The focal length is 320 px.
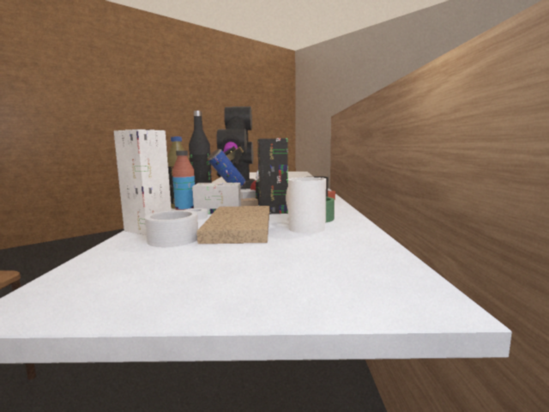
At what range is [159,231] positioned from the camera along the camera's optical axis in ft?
1.83

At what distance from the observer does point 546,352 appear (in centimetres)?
45.2

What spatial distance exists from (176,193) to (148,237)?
27.5 cm

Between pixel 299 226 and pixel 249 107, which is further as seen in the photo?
pixel 249 107

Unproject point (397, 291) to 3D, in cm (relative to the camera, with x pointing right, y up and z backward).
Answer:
(14.6, -10.1, -37.8)

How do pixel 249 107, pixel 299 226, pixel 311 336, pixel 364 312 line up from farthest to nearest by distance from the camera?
1. pixel 249 107
2. pixel 299 226
3. pixel 364 312
4. pixel 311 336

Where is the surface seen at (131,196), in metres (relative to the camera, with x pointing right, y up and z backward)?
(-0.289, 0.018, -0.644)

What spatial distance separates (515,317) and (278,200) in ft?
1.72

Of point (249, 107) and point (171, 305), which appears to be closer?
point (171, 305)

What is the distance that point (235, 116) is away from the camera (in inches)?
50.20

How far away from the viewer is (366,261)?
0.48 metres

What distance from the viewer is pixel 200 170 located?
44.67 inches

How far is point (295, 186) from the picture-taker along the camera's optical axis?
0.63 meters

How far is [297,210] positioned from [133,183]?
332mm

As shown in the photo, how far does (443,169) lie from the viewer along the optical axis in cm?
72.6

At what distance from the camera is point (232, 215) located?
2.256 feet

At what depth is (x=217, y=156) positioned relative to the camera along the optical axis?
3.145 ft

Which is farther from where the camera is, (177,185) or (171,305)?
(177,185)

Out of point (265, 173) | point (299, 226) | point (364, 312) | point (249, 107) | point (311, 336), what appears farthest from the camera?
point (249, 107)

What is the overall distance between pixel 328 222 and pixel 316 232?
0.10 meters

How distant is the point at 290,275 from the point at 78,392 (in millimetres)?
1294

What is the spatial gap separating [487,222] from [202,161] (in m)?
0.87

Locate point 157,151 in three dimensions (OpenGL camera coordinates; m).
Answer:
(-0.238, 0.111, -0.647)
